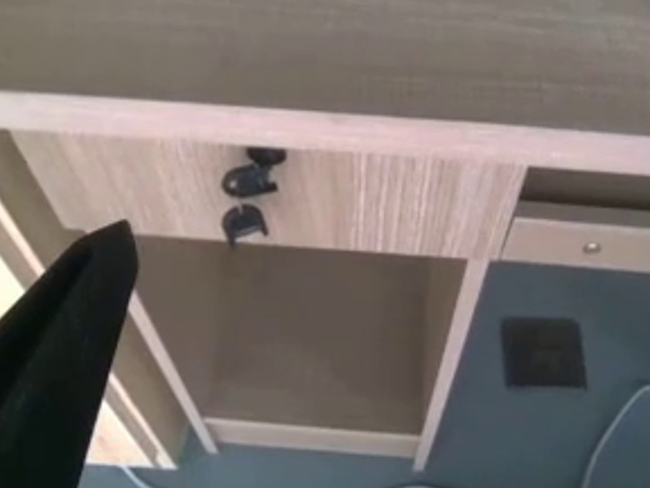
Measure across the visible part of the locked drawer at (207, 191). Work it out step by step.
True span ≈ 29.2 cm
Edge pixels: (36, 179), (511, 213)
Span in the image = √((511 - 36)² + (213 - 179)²) = 476 px
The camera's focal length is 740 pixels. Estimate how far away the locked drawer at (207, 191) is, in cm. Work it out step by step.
Depth = focal length × true span / span in the image = 740 × 29.2 / 476 = 45.4 cm
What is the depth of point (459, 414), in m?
1.060
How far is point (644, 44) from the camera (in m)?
0.395
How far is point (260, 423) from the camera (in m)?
0.885
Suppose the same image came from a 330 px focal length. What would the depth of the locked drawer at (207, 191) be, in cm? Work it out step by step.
Depth = focal length × true span / span in the image = 330 × 29.2 / 476 = 20.2 cm
